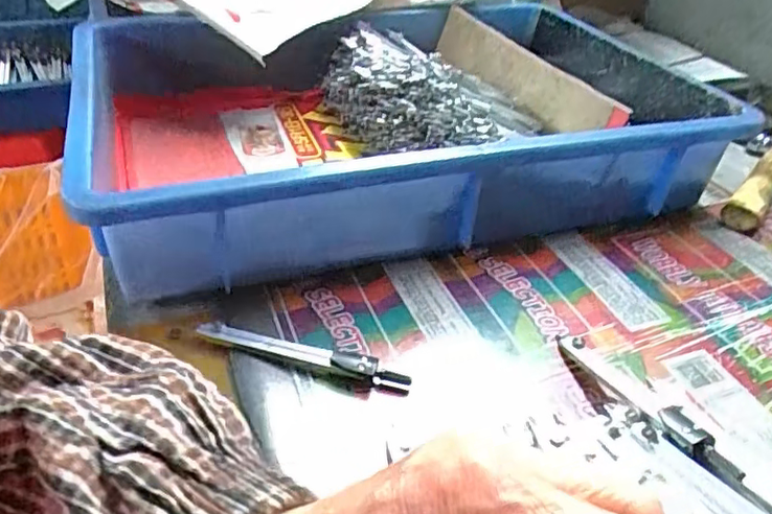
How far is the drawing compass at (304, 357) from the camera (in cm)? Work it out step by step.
Edges: (196, 330), (412, 380)
Physical size ≈ 11.3 cm
Apparent size = √((412 - 196)² + (380 - 330)²) = 222 px
Focal length ≈ 630 px
Distance = focal length × physical size / apparent size = 630 × 11.3 / 222 = 32.1 cm
